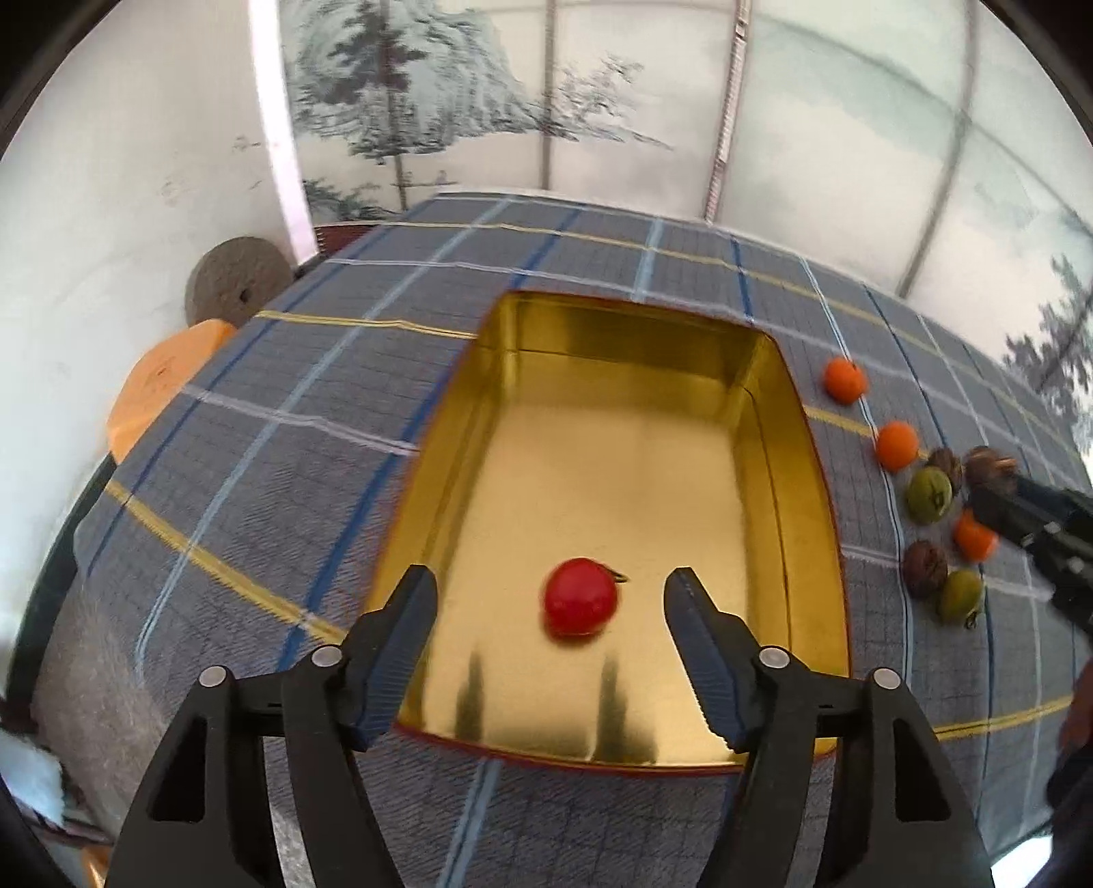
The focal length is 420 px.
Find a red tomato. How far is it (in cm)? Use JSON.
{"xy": [578, 593], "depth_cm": 15.2}
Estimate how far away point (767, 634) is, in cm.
16.4
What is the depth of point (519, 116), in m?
0.833
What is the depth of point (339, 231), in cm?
128.3
